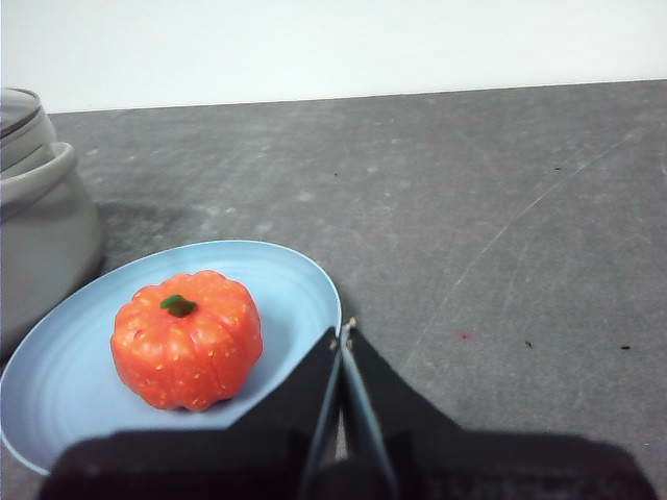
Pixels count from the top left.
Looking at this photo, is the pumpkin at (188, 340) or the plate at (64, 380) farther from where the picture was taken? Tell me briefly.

The plate is deeper.

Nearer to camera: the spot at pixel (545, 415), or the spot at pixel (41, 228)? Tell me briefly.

The spot at pixel (545, 415) is nearer.

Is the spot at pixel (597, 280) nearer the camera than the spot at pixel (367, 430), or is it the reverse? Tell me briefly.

The spot at pixel (367, 430), I think.

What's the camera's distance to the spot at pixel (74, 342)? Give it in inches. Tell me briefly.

Estimated at 12.4 inches.

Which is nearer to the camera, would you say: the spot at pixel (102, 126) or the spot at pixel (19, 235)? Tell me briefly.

The closer one is the spot at pixel (19, 235).

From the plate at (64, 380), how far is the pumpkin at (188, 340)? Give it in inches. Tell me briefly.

About 4.4 inches.

